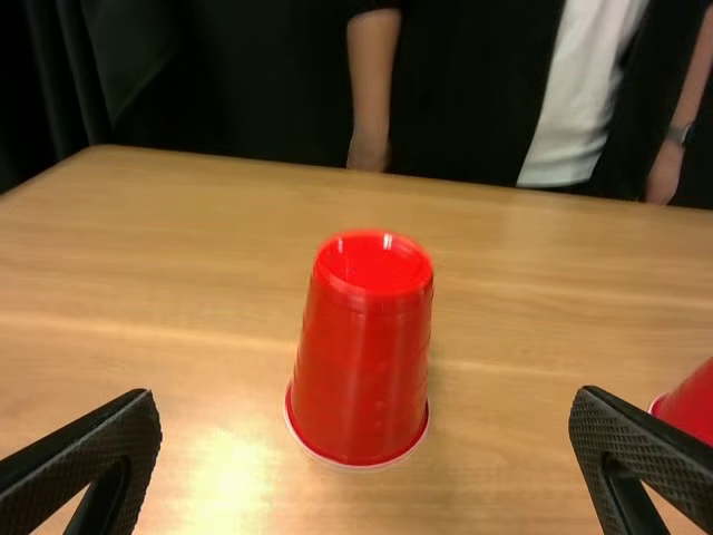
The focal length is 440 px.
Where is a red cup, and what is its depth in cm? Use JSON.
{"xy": [354, 400], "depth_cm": 22.8}
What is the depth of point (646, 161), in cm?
61.4
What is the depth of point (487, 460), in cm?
26.0
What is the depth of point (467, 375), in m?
0.316
